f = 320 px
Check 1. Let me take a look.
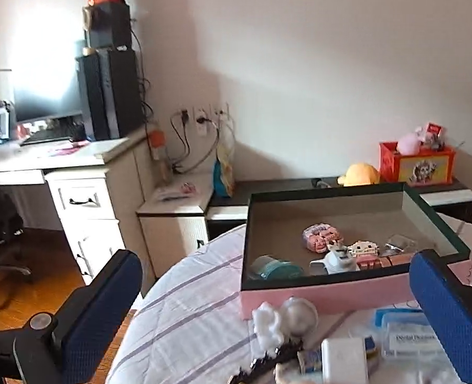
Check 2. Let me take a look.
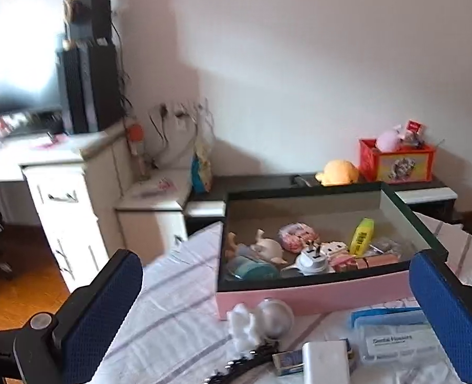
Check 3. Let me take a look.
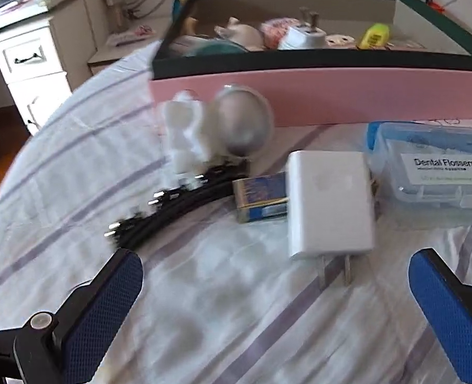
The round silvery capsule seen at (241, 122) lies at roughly 0.19 meters from the camera.
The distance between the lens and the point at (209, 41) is 0.21 meters.
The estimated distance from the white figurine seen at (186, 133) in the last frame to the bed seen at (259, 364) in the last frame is 0.12 meters.
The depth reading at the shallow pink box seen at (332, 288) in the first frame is 0.33 meters.
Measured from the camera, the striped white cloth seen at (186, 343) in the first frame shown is 0.33 meters away.
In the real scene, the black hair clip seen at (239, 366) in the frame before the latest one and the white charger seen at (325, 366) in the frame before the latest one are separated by 0.08 meters, point to point.
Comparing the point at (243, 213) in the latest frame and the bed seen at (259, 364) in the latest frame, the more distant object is the point at (243, 213) in the latest frame.
